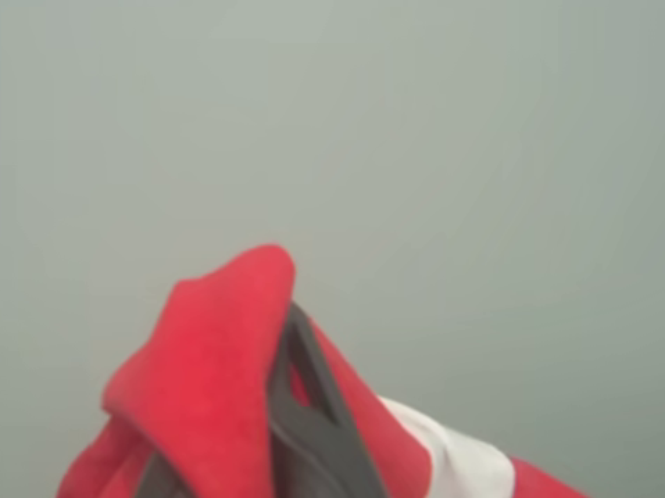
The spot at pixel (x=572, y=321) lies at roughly 601 mm from the camera.
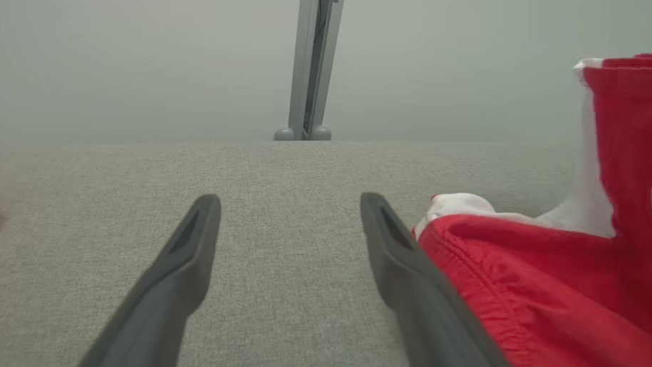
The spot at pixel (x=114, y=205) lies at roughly 264 mm from the camera.
